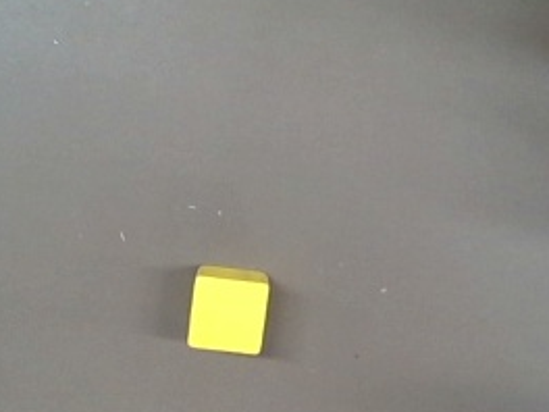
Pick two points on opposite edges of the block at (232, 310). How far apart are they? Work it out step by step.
Real size: about 5.2 cm
Endpoints: (191, 305), (269, 315)
Size in pixels = sqrt((269 - 191)^2 + (315 - 305)^2) = 79 px
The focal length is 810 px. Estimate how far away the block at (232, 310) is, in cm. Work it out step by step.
Distance from the camera = focal length * real size / size in pixels = 810 * 5.2 / 79 = 53.3 cm
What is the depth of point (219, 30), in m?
0.561
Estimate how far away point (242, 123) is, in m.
0.570
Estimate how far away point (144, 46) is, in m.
0.563
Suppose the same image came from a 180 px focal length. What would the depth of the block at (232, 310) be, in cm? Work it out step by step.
Distance from the camera = focal length * real size / size in pixels = 180 * 5.2 / 79 = 11.8 cm
